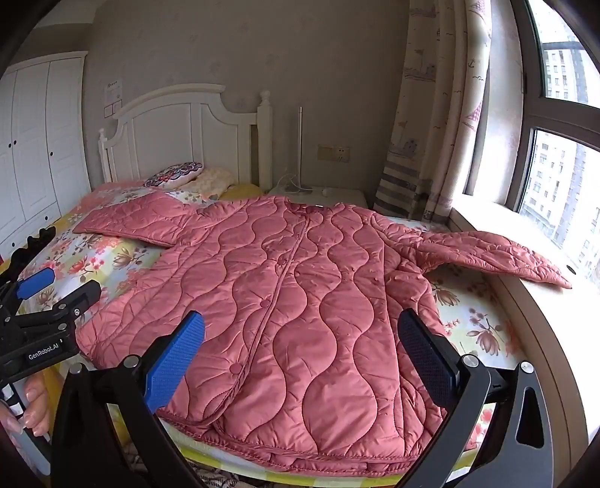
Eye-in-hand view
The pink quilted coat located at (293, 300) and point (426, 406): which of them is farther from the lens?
pink quilted coat located at (293, 300)
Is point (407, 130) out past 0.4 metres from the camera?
Yes
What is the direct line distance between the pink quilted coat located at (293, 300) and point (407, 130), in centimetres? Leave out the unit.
91.5
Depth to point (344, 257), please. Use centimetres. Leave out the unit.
41.7
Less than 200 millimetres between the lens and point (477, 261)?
No
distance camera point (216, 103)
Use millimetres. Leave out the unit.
1109
